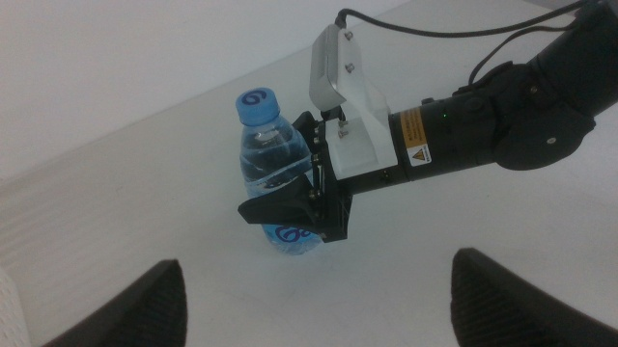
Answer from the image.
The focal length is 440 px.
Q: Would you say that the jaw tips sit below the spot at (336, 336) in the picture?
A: Nope.
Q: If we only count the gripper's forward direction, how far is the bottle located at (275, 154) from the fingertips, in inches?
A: Measured along the approach axis, the fingertips are short of the bottle located at (275, 154) by 8.7 inches.
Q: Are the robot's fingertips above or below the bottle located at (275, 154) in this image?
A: The robot's fingertips appear below the bottle located at (275, 154) in the image.
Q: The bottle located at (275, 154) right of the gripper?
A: nope
